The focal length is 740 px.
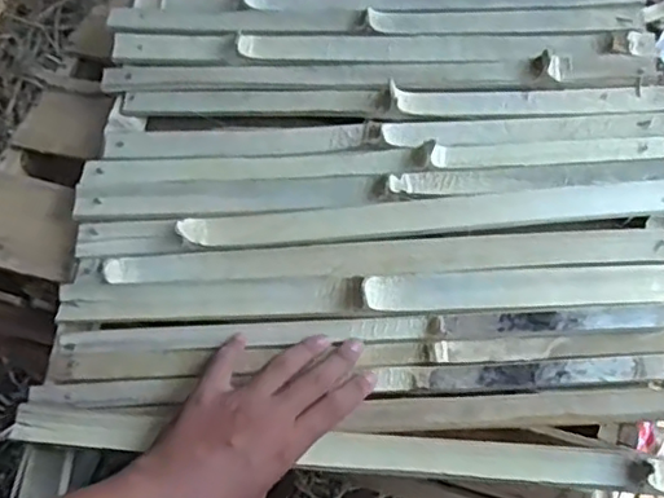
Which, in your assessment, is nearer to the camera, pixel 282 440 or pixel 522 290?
pixel 282 440

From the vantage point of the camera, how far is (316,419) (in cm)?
51.1

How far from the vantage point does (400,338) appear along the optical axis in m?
0.56

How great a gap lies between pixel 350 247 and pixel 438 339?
10.5 cm

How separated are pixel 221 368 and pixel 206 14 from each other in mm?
364

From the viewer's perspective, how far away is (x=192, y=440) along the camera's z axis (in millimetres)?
480

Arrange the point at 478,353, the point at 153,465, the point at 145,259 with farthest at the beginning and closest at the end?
1. the point at 145,259
2. the point at 478,353
3. the point at 153,465

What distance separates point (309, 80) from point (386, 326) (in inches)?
9.64

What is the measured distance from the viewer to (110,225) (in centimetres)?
62.8

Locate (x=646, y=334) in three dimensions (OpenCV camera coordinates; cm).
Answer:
(23.8, 6.5, 54.1)

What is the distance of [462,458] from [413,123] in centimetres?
28.5

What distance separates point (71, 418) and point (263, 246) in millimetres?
191

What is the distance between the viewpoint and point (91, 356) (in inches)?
22.82

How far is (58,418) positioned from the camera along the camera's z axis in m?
0.54

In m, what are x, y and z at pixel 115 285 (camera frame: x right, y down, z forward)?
(-0.167, 0.030, 0.599)

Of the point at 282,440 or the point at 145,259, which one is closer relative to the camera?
the point at 282,440

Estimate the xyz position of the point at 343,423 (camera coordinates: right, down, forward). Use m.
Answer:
(0.010, 0.124, 0.523)

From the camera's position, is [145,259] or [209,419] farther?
[145,259]

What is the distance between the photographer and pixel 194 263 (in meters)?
0.61

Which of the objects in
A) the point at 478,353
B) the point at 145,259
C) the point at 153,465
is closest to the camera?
the point at 153,465

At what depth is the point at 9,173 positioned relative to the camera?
0.71m

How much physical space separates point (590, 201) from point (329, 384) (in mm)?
262

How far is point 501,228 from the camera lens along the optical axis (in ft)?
1.94
